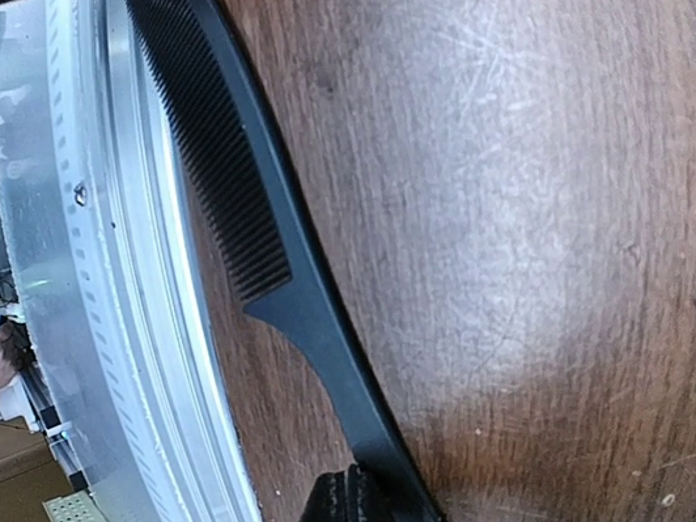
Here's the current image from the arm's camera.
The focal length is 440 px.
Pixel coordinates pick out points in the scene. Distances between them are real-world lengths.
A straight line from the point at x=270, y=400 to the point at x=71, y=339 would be 232 millimeters long.
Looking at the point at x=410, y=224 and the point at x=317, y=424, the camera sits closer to the point at x=410, y=224.
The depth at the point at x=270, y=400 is 114 millimeters.
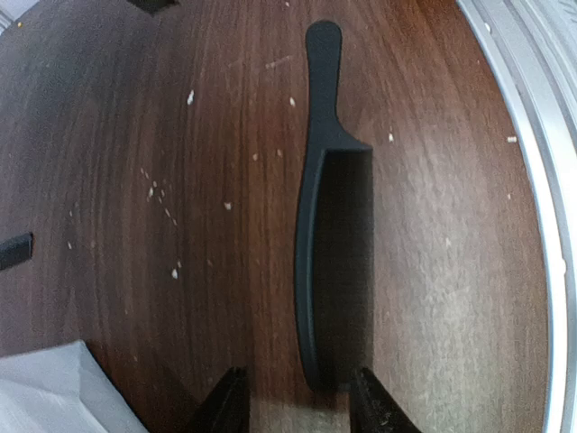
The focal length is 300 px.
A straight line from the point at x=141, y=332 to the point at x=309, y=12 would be 219 millimeters long.
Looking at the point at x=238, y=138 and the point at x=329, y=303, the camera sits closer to the point at x=329, y=303.
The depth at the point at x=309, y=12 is 166 millimeters.
